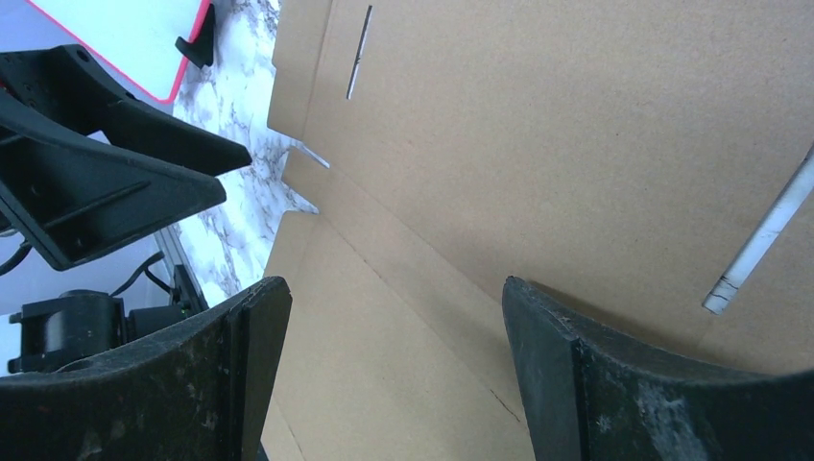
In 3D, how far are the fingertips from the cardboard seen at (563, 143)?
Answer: 0.075 metres
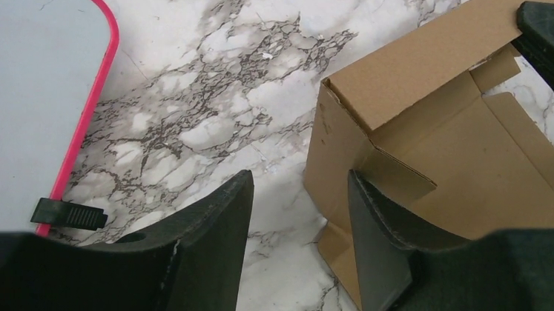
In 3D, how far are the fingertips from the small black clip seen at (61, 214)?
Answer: 0.134 metres
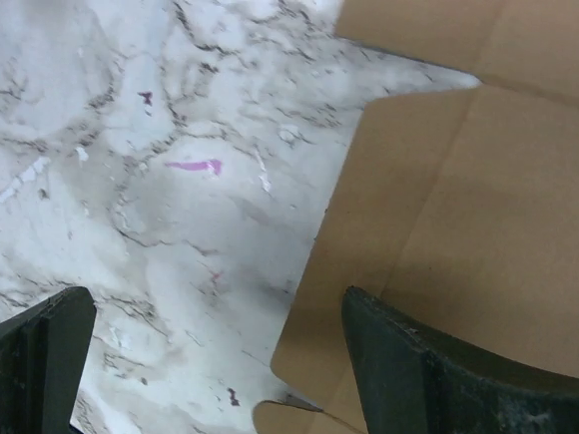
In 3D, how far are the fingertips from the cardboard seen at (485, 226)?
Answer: 0.088 metres
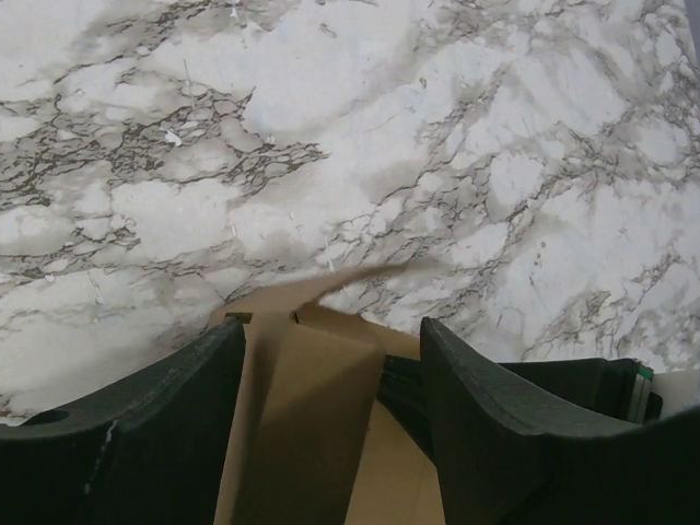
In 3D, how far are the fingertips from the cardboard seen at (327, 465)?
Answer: 0.059 metres
